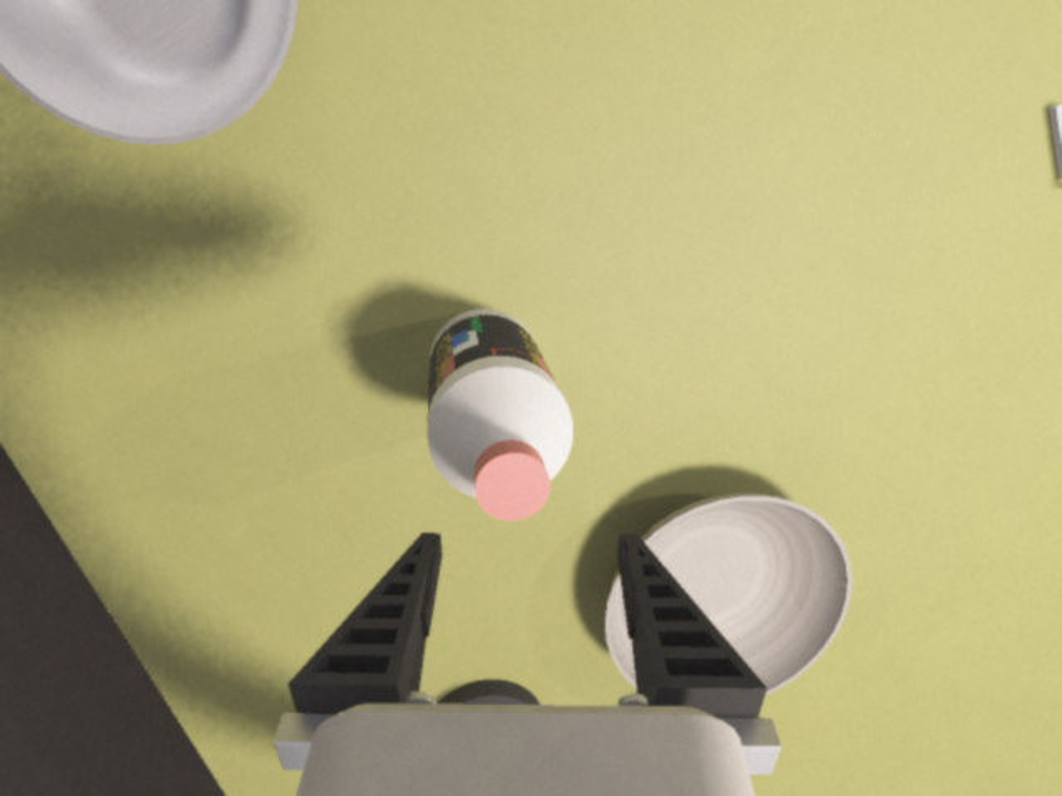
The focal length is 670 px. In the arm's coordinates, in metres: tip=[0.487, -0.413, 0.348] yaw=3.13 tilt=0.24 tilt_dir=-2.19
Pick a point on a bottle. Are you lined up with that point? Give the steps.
Bottle: pixel (495, 413)
Spot straight below the gripper: (471, 301)
Offset right in the picture ≈ 0.002 m
Offset up in the picture ≈ -0.019 m
Picture right, in the arm's axes = (cos(yaw), sin(yaw)) = (cos(3.13), sin(3.13)) = (-1.000, 0.012)
Picture up, in the arm's axes = (-sin(yaw), cos(yaw)) = (-0.012, -1.000)
Move = offset right * picture right + offset up * picture up = 0.002 * (-1.000, 0.012) + (-0.019) * (-0.012, -1.000) = (-0.002, 0.019) m
Target = tip + move = (0.487, -0.413) + (-0.002, 0.019) = (0.485, -0.394) m
Distance to move = sqrt((-0.002)^2 + 0.019^2) = 0.019 m
Lined up (within 0.02 m)? 0.019 < 0.02, so yes
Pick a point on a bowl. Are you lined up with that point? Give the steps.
Bowl: pixel (750, 581)
Spot straight below the gripper: (471, 301)
Offset right in the picture ≈ 0.203 m
Offset up in the picture ≈ -0.217 m
Picture right, in the arm's axes = (cos(yaw), sin(yaw)) = (cos(3.13), sin(3.13)) = (-1.000, 0.012)
Picture up, in the arm's axes = (-sin(yaw), cos(yaw)) = (-0.012, -1.000)
Move = offset right * picture right + offset up * picture up = 0.203 * (-1.000, 0.012) + (-0.217) * (-0.012, -1.000) = (-0.200, 0.219) m
Target = tip + move = (0.487, -0.413) + (-0.200, 0.219) = (0.287, -0.194) m
Distance to move = sqrt((-0.200)^2 + 0.219^2) = 0.297 m
Lined up (within 0.02 m)? 0.297 >= 0.02, so no
